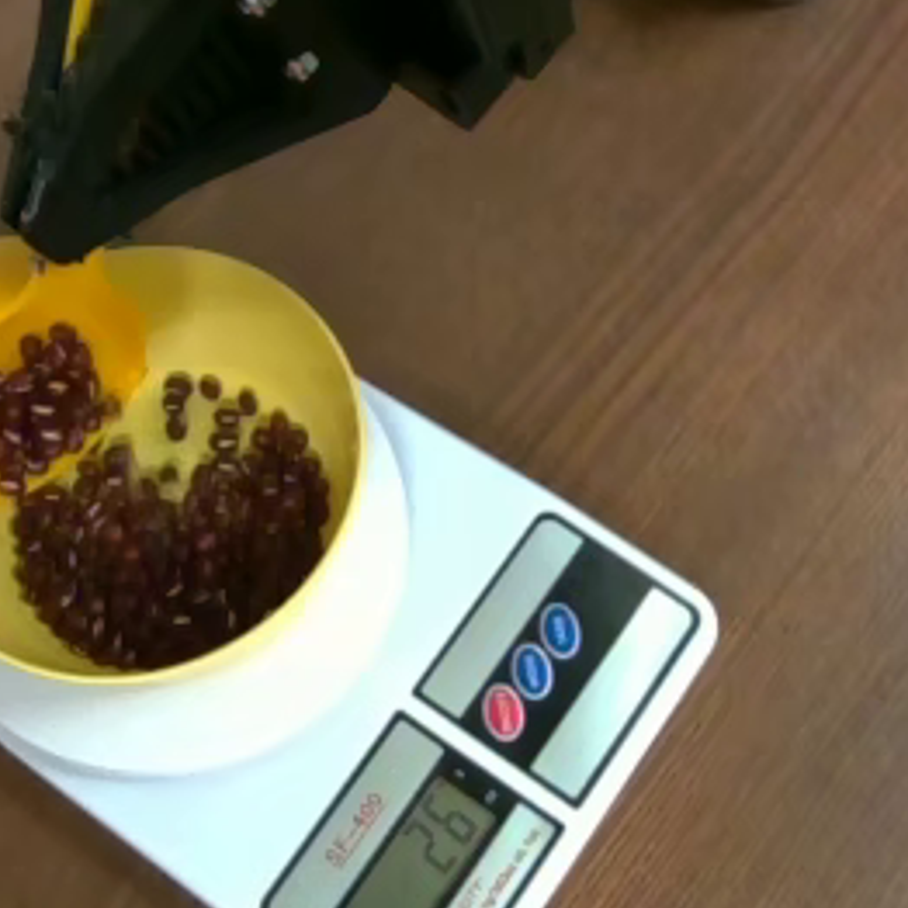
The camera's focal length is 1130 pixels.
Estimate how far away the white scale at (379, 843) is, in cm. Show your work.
True size ~ 15.1 cm
Opposite edges: (163, 870), (459, 442)
Size in pixels = sqrt((459 - 163)**2 + (870 - 442)**2) = 520 px
Distance = focal length * true size / size in pixels = 1130 * 15.1 / 520 = 32.8 cm
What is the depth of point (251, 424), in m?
0.328
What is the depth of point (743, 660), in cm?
33.4
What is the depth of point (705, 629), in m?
0.324
